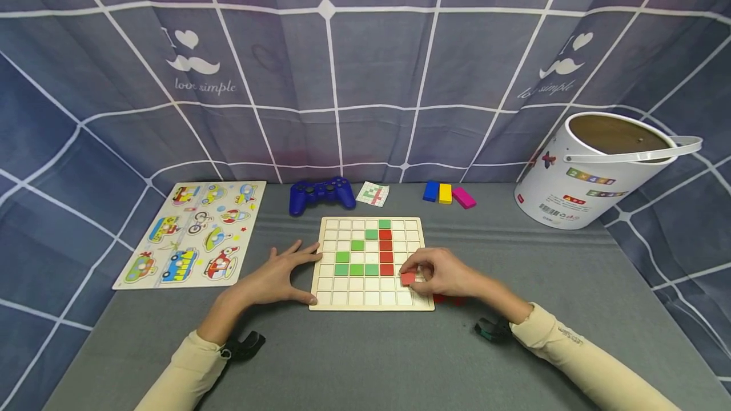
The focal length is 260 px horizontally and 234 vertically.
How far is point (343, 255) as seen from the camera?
53.4 centimetres

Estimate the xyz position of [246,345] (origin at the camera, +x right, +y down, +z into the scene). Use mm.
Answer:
(-185, 236, 399)

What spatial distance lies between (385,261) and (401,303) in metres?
0.092

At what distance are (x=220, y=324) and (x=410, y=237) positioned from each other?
0.372m

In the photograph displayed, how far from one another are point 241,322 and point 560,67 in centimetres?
72.8

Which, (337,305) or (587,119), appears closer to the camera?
(337,305)

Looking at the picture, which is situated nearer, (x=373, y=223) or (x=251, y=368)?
(x=251, y=368)

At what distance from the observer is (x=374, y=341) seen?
1.433ft

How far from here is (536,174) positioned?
0.571m

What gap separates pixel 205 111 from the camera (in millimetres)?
515

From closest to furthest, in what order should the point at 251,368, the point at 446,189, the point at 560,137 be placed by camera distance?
the point at 251,368 < the point at 560,137 < the point at 446,189

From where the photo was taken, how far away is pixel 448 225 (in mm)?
593

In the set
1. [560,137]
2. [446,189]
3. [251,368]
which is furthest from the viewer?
[446,189]

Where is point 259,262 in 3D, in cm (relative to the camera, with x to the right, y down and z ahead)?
(-21.5, 12.6, 52.2)

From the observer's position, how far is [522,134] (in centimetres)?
57.2

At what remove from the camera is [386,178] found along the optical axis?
0.678 metres

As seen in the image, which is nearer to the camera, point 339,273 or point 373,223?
point 339,273

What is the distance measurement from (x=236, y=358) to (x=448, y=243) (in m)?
0.438

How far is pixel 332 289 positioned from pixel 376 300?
0.084 metres

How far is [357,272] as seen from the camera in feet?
1.679

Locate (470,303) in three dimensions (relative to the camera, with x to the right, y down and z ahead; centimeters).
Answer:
(18.3, 19.6, 47.6)

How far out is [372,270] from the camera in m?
0.515

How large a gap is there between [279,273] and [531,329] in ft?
1.257
